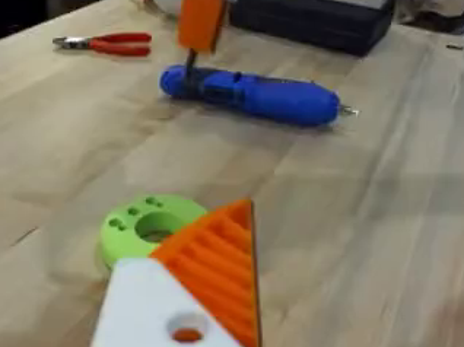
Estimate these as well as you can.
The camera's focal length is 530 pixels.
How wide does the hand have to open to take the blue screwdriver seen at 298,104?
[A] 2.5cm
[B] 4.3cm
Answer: [B] 4.3cm
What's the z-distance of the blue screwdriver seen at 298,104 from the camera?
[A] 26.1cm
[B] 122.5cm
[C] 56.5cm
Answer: [C] 56.5cm
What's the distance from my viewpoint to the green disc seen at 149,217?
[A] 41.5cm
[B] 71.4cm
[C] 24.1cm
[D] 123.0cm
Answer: [A] 41.5cm
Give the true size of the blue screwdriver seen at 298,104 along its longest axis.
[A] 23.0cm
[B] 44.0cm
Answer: [A] 23.0cm
